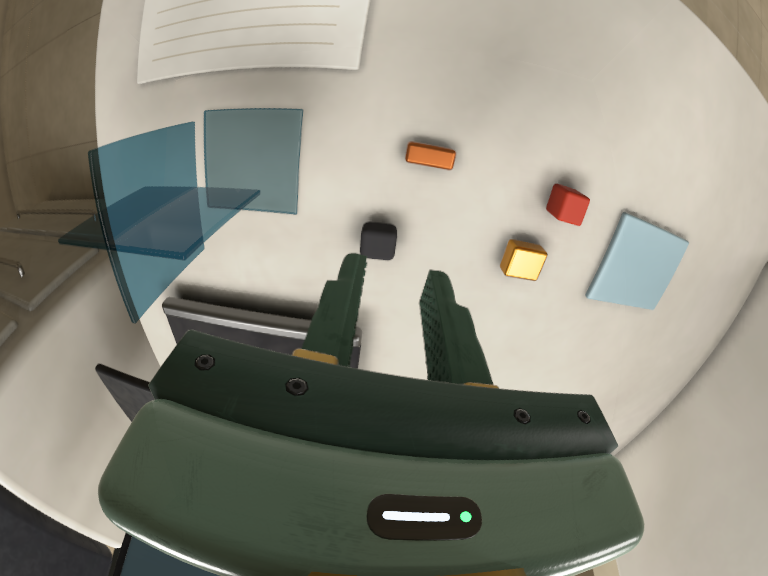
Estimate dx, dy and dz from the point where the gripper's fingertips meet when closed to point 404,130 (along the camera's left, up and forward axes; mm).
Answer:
(-10, 110, 51)

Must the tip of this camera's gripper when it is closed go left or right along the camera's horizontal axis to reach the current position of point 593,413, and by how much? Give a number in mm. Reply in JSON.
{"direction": "right", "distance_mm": 52}

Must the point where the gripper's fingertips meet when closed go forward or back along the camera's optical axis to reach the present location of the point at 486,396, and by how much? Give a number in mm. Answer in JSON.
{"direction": "back", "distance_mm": 87}

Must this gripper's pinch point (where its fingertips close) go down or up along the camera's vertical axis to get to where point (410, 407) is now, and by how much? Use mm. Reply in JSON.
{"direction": "down", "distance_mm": 29}

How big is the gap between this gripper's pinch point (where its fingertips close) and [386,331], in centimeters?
16.5

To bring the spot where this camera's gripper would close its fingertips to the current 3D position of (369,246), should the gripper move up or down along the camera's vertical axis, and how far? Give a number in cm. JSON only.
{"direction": "up", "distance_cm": 2.7}

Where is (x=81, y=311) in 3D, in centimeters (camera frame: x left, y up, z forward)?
(74.2, -5.8, 49.3)

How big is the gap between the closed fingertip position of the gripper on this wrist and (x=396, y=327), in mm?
161

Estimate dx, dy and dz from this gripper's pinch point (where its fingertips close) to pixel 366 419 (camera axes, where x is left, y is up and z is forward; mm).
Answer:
(8, -29, -98)

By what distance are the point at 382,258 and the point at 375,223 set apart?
0.028 metres

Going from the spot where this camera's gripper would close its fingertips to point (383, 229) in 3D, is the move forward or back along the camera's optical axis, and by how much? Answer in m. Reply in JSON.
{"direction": "forward", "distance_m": 0.078}

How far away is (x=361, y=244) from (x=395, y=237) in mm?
27

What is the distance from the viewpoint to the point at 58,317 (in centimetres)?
41.5

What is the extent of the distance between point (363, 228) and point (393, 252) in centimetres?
3.0

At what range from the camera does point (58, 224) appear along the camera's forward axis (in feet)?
2.201

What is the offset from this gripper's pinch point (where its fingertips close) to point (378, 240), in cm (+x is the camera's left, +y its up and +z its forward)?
(0.9, 3.2, 7.8)

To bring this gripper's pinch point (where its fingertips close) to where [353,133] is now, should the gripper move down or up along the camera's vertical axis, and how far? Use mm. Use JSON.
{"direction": "up", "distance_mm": 109}

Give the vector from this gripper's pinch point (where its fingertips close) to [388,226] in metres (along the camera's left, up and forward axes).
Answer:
(0.002, 0.044, 0.084)

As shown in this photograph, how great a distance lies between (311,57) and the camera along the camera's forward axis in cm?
16.9

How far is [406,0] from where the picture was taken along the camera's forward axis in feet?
0.482
